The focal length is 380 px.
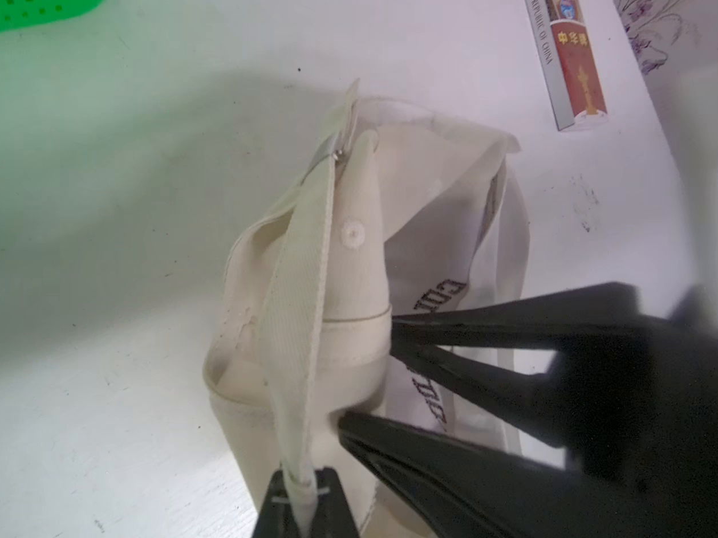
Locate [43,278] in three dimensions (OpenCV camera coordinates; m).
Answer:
(-0.150, 0.004, 0.164)

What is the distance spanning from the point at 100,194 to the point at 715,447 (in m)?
0.238

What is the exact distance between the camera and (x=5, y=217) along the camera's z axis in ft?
0.523

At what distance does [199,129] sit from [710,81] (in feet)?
1.867

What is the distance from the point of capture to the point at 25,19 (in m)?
0.160

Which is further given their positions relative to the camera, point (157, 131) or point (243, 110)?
point (243, 110)

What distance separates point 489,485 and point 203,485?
153 millimetres

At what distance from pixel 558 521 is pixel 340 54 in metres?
0.262

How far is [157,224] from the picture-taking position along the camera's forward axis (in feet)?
0.629

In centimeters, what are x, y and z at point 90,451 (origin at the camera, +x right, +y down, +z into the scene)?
(-12.7, 8.1, 16.6)

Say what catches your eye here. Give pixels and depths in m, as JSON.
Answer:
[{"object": "red box", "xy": [565, 32], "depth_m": 0.364}]

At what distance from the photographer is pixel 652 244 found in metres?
0.412

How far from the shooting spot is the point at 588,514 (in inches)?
3.54

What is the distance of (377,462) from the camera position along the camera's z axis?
0.384ft

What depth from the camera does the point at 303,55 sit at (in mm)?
248

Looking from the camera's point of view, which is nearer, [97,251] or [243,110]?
[97,251]

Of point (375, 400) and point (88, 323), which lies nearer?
point (375, 400)

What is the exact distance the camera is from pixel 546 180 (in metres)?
0.349
